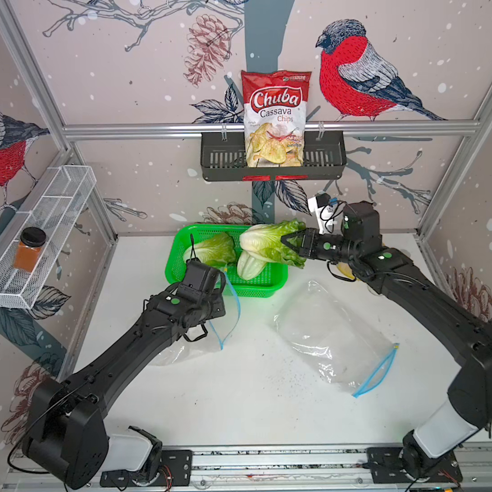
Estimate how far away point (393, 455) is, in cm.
75.7
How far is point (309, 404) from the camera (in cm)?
84.3
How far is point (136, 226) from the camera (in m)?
1.25
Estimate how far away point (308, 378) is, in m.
0.89
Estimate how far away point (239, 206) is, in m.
1.21
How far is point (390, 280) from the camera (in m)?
0.58
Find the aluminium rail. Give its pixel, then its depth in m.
(211, 468), 0.761 m
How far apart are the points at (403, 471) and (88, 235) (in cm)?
114.0
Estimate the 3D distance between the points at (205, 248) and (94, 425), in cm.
70.9
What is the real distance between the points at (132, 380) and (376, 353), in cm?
67.4
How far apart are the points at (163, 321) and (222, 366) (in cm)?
39.9
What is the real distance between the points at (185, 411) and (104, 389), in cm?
45.4
